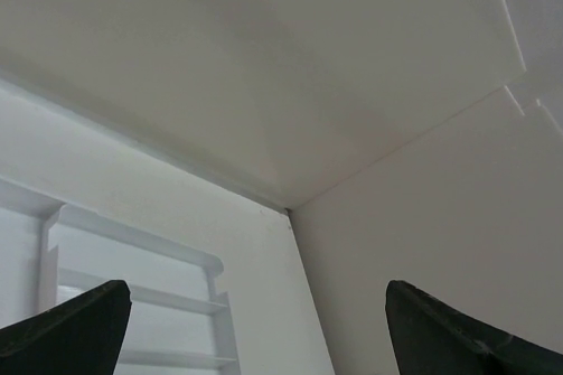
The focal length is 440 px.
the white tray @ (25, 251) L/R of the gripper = Left.
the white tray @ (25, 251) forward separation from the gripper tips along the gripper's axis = 20.0 centimetres.
